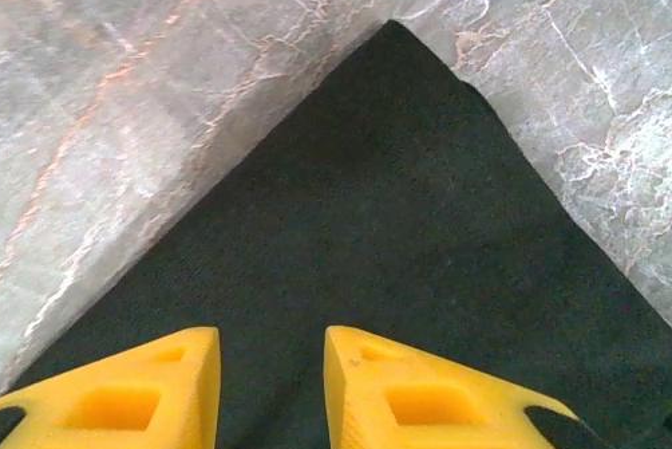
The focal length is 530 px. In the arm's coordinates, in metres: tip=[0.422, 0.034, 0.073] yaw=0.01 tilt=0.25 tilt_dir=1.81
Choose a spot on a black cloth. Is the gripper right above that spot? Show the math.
Black cloth: pixel (390, 212)
Going straight down, the gripper lands at: (283, 250)
Gap right in the image ~ 0.027 m
Gap up in the image ~ 0.011 m
Image right, in the arm's axes = (cos(yaw), sin(yaw)) = (cos(0.01), sin(0.01)) = (1.000, 0.010)
Image up, in the arm's axes = (-sin(yaw), cos(yaw)) = (-0.010, 1.000)
Move = gap right * image right + gap up * image up = 0.027 * (1.000, 0.010) + 0.011 * (-0.010, 1.000) = (0.027, 0.011) m
Goal = tip + move = (0.422, 0.034) + (0.027, 0.011) = (0.449, 0.045) m
Distance to move = sqrt(0.027**2 + 0.011**2) = 0.029 m
Lined up (within 0.02 m)? 0.029 >= 0.02, so no
